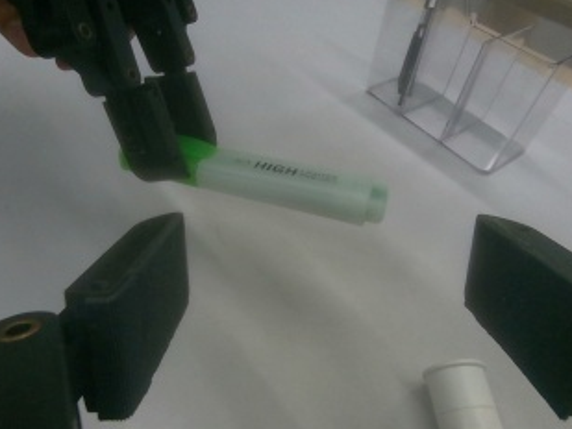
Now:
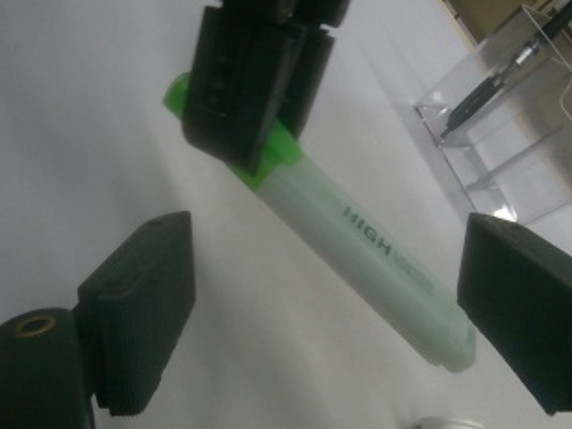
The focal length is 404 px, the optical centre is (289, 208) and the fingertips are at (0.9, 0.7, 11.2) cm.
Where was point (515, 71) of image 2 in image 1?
[433, 14]
